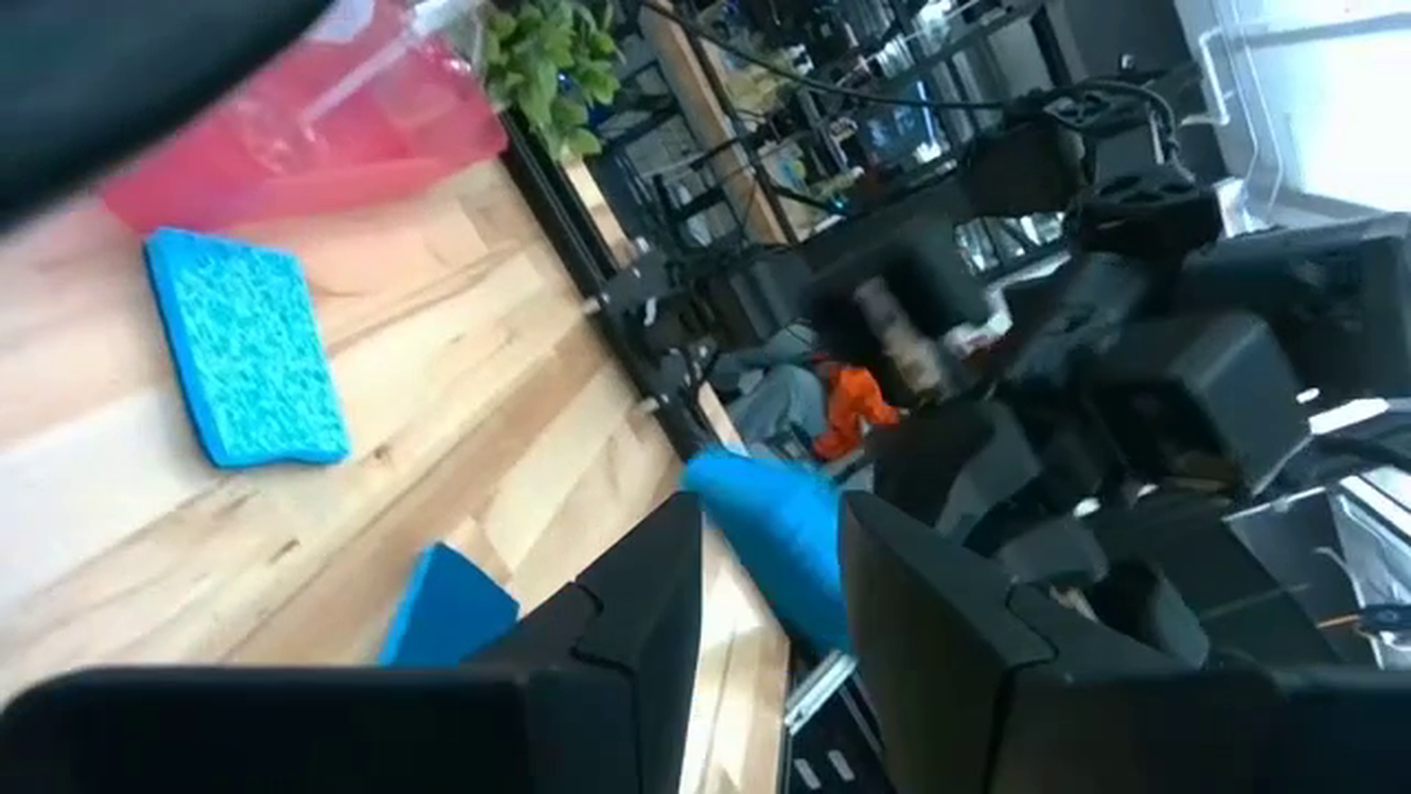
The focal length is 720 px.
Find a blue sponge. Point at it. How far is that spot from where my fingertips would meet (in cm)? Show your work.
Where the fingertips would meet: pixel (776, 528), depth ≈ 11.0 cm
Blue sponge: pixel (250, 349), depth ≈ 30.6 cm
Ahead = object depth - fingertip depth = 30.6 - 11.0 = 19.6 cm
Right of the fingertips ≈ -20.9 cm
Down from the fingertips ≈ -4.3 cm
Straight-line distance = √(ahead² + right² + down²) = √(19.6² + (-20.9)² + (-4.3)²) = 29.0 cm
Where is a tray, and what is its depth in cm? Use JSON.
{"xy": [334, 133], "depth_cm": 39.3}
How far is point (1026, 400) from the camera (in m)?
0.243
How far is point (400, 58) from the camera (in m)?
0.352
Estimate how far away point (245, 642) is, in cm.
26.8
